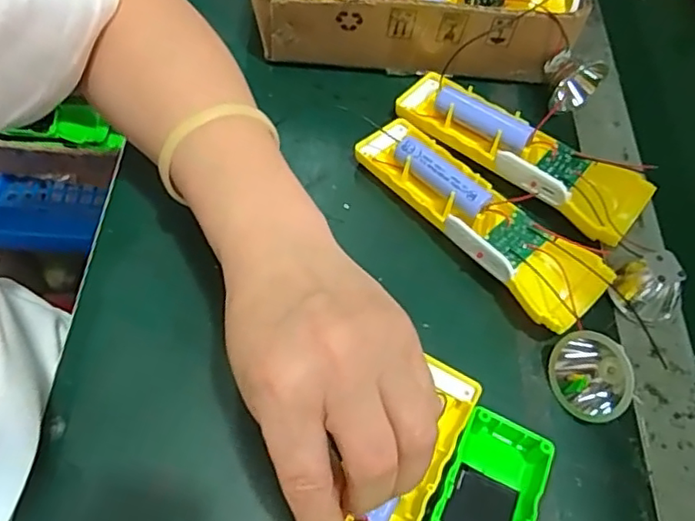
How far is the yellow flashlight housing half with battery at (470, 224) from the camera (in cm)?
35.6
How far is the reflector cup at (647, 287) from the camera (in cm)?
34.3
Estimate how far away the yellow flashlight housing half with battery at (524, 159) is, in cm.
38.5
